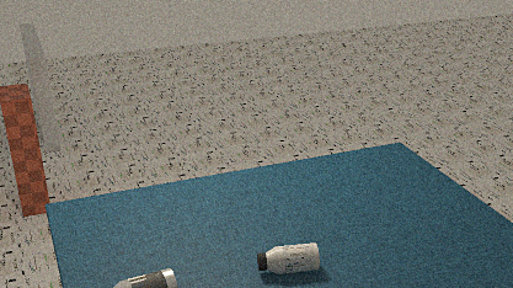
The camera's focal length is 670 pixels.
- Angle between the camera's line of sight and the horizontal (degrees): 24 degrees
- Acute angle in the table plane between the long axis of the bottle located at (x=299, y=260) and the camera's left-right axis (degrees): 8 degrees
